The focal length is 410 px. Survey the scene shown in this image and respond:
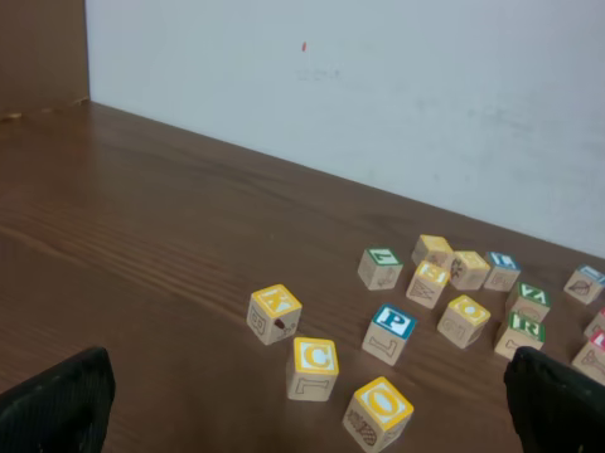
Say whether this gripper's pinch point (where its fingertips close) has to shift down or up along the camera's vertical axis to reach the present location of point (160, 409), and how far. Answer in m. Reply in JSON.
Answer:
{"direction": "down", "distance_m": 0.082}

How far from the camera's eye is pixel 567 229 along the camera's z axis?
0.575 m

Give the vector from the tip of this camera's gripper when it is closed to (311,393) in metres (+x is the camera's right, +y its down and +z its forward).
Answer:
(0.006, 0.080, 0.184)

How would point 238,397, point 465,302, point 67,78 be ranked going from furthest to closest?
point 67,78, point 465,302, point 238,397

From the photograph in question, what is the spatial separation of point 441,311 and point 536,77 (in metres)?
0.329

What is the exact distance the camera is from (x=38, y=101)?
1.986ft

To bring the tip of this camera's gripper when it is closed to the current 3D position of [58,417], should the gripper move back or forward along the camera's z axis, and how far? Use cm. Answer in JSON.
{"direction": "back", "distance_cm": 1.7}

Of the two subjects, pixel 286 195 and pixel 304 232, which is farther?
pixel 286 195

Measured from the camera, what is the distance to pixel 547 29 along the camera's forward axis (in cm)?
48.1

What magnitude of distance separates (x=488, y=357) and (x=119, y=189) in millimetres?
422

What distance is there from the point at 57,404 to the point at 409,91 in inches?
21.92

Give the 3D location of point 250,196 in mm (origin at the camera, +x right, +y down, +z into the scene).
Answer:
(-66, -37, 519)

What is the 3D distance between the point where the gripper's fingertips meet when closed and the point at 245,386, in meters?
0.208

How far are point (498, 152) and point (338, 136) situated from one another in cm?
22.4

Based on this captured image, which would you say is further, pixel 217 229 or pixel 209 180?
pixel 209 180

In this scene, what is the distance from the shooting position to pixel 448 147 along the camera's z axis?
0.571 meters

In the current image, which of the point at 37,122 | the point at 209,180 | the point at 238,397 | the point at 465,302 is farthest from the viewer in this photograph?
the point at 37,122

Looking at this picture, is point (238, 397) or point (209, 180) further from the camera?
point (209, 180)

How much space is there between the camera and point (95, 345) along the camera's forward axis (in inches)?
11.33

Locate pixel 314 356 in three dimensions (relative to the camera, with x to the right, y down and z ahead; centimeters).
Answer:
(0.8, 8.9, 27.9)

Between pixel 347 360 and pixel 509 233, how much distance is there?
0.383 m

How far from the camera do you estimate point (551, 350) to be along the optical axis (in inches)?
15.02

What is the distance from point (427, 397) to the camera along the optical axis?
0.307 metres

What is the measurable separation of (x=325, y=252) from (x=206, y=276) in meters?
0.135

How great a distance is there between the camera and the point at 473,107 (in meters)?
0.539

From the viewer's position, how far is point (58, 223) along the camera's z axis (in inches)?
15.60

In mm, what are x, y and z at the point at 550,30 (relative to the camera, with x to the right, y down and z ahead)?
(295, -234, 480)
